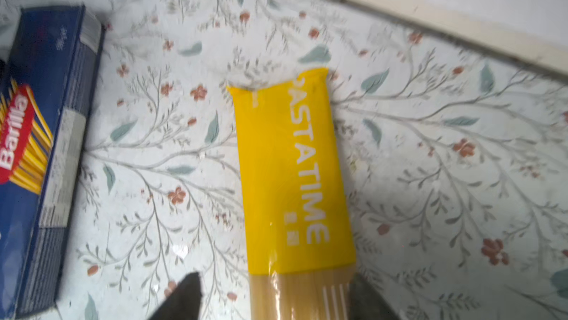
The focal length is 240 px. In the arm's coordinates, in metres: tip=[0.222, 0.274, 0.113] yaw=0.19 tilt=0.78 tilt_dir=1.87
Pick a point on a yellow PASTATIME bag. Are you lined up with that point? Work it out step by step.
Yellow PASTATIME bag: at (298, 228)
Going straight down, the gripper lands at: (284, 261)
Error right in the picture ≈ 0.010 m
Error up in the picture ≈ 0.020 m
Picture right, in the arm's axes = (cos(yaw), sin(yaw)) = (cos(0.19), sin(0.19)) = (0.982, 0.189)
Picture up, in the arm's axes = (-sin(yaw), cos(yaw)) = (-0.189, 0.982)
Move = error right × picture right + error up × picture up = 0.010 × (0.982, 0.189) + 0.020 × (-0.189, 0.982) = (0.006, 0.022) m
Goal = tip + move = (0.222, 0.274) + (0.006, 0.022) = (0.228, 0.296) m
Distance to move = √(0.006² + 0.022²) = 0.023 m
Lined up (within 0.02 m)? 0.023 ≥ 0.02, so no
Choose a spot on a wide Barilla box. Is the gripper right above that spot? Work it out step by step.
Wide Barilla box: at (8, 252)
Going straight down, the gripper lands at: (284, 261)
Error right in the picture ≈ -0.211 m
Error up in the picture ≈ 0.005 m
Picture right, in the arm's axes = (cos(yaw), sin(yaw)) = (cos(0.19), sin(0.19)) = (0.982, 0.189)
Picture up, in the arm's axes = (-sin(yaw), cos(yaw)) = (-0.189, 0.982)
Move = error right × picture right + error up × picture up = -0.211 × (0.982, 0.189) + 0.005 × (-0.189, 0.982) = (-0.208, -0.035) m
Goal = tip + move = (0.222, 0.274) + (-0.208, -0.035) = (0.014, 0.239) m
Distance to move = √((-0.208)² + (-0.035)²) = 0.211 m
Lined up (within 0.02 m)? 0.211 ≥ 0.02, so no
